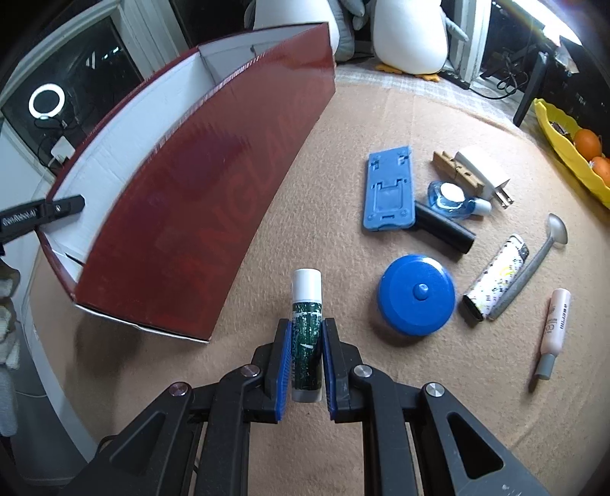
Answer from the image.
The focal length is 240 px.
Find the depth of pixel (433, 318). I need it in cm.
11.8 cm.
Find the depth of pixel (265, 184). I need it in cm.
15.7 cm.
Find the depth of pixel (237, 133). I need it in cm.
10.8 cm.
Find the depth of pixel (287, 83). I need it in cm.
13.4 cm.
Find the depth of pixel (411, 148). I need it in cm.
18.5 cm.
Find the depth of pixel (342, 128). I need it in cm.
20.5 cm.
